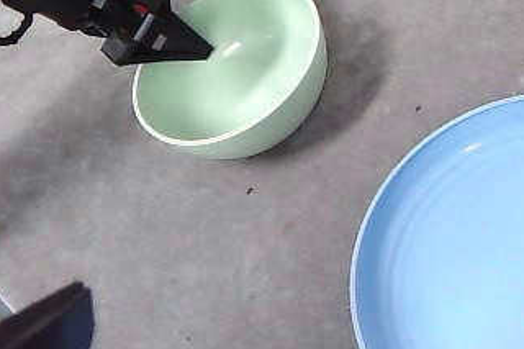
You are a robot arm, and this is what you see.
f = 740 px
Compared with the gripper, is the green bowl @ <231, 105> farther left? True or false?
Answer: True.
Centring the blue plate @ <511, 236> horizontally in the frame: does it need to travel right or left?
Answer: Left.
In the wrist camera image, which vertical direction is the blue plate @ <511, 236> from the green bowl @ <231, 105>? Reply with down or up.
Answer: Down.
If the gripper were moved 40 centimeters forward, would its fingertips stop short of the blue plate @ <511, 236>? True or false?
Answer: False.
